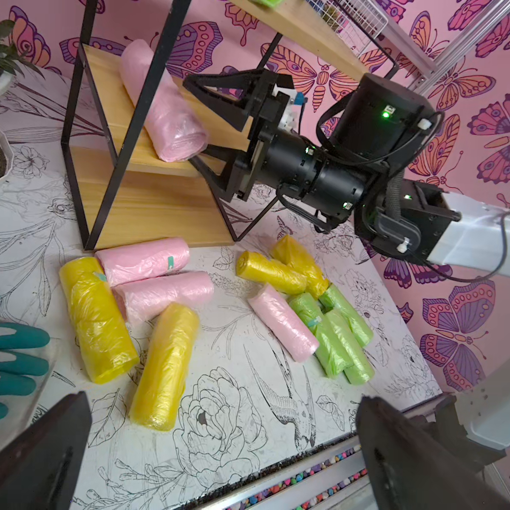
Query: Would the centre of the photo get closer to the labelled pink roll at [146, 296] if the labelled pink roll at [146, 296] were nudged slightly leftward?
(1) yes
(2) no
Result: (2)
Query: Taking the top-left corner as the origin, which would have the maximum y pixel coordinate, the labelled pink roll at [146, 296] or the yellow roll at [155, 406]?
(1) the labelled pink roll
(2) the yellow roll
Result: (2)
